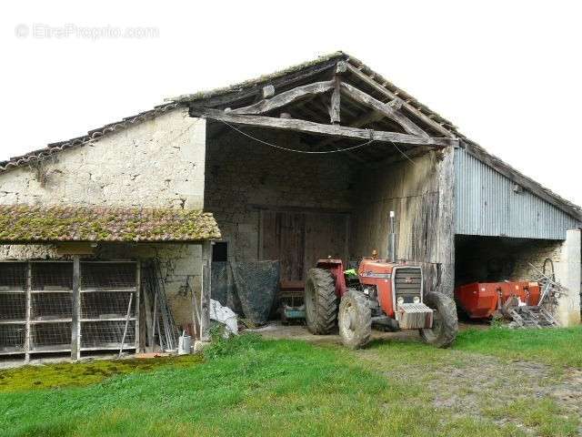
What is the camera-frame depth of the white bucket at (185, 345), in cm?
764.5
